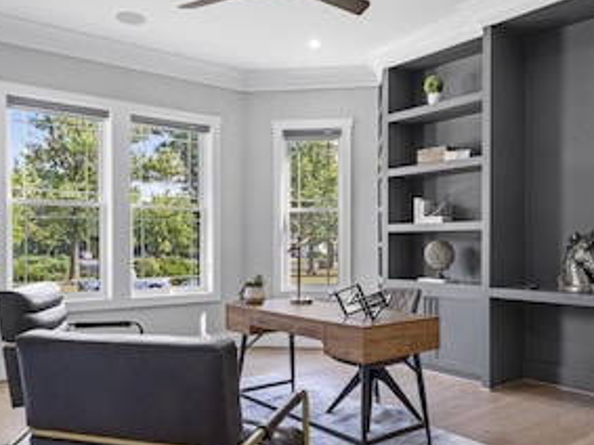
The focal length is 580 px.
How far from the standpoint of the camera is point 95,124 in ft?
17.5

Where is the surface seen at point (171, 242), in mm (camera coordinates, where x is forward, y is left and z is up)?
(5709, 1242, -208)

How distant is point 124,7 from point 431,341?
133 inches

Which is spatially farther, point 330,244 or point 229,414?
point 330,244

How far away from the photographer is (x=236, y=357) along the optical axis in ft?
4.66

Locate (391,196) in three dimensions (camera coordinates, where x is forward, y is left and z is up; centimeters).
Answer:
(540, -89, 23)

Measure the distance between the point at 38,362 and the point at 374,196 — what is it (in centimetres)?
468

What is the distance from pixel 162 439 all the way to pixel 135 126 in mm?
4492

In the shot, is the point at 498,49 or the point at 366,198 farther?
the point at 366,198

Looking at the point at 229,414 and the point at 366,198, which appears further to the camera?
the point at 366,198

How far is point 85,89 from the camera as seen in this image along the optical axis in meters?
5.21

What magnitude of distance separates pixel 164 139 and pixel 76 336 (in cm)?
441

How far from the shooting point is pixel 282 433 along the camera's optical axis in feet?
6.18

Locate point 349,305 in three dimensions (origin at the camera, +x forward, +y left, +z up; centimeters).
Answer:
(332, -31, -49)

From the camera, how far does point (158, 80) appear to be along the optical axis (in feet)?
18.6

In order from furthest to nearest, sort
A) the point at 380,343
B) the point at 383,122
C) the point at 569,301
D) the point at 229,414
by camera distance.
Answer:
the point at 383,122 → the point at 569,301 → the point at 380,343 → the point at 229,414

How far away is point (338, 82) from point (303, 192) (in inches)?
46.6

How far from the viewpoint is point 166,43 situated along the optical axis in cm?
531

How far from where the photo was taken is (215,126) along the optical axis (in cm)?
597

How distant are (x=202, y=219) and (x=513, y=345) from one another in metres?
3.19

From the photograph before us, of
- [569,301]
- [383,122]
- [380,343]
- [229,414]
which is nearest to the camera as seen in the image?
[229,414]

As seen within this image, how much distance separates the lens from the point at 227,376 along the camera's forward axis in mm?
1429

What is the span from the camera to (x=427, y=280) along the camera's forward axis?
5097mm
